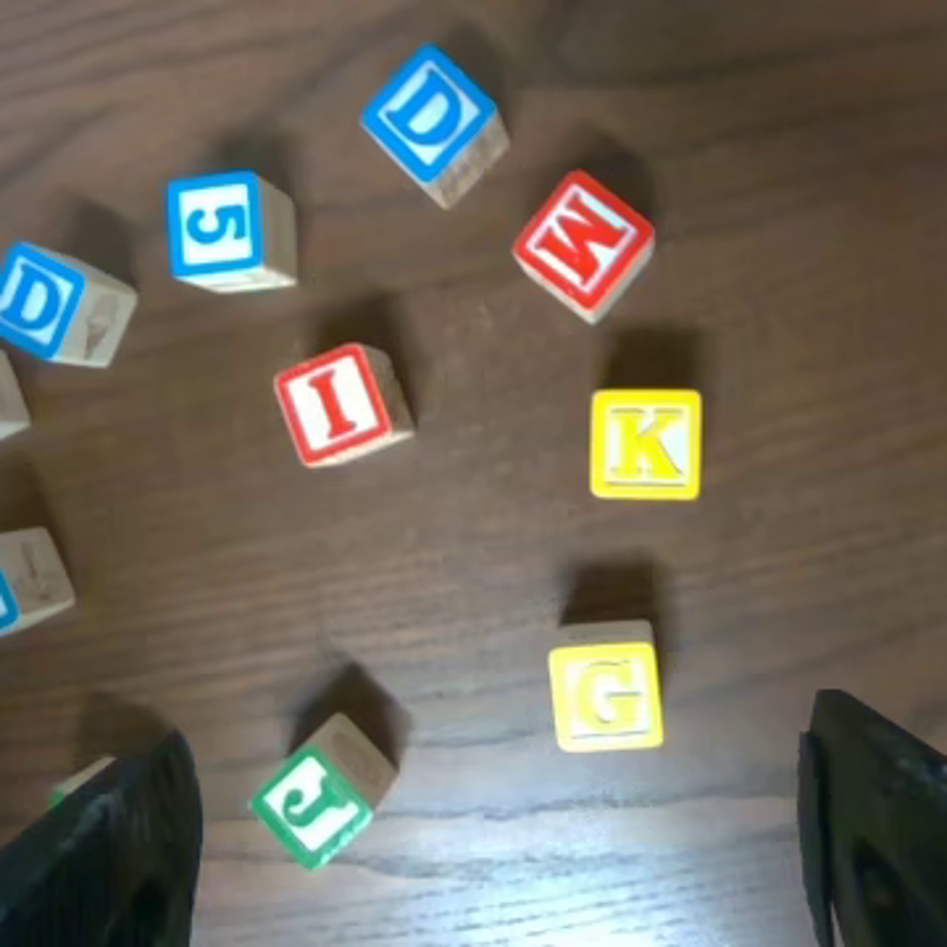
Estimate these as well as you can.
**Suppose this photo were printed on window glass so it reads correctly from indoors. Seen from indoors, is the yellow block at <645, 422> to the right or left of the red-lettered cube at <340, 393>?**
right

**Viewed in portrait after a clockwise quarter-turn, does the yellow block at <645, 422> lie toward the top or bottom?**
bottom

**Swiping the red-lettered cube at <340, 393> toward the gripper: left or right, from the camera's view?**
right

